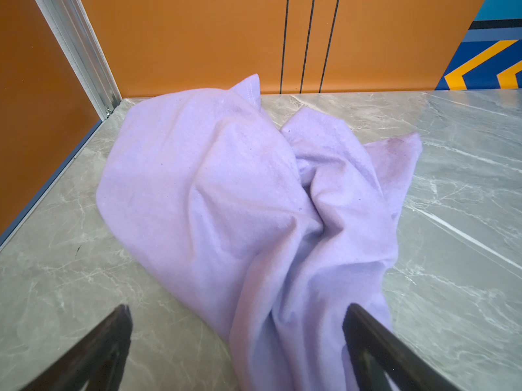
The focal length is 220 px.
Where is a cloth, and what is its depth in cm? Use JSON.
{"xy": [254, 213], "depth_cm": 15.9}
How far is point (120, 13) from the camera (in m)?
0.35
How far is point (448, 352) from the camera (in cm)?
14.3
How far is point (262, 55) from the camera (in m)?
0.38
